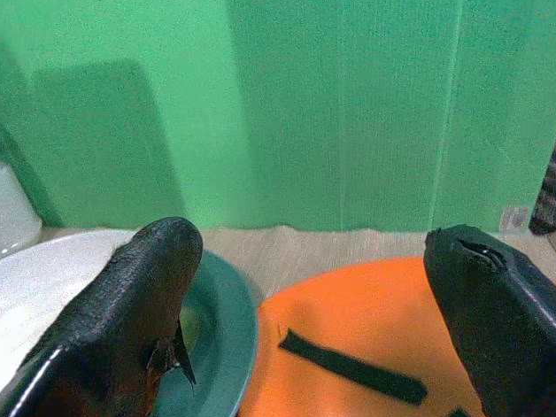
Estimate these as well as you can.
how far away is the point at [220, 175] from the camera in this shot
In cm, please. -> 34.4 cm
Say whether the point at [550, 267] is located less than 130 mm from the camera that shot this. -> no
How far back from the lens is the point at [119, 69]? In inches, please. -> 12.1 in
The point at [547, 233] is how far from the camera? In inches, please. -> 12.8 in
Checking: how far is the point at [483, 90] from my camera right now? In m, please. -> 0.270 m
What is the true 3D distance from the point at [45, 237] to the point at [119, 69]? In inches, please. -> 8.7 in
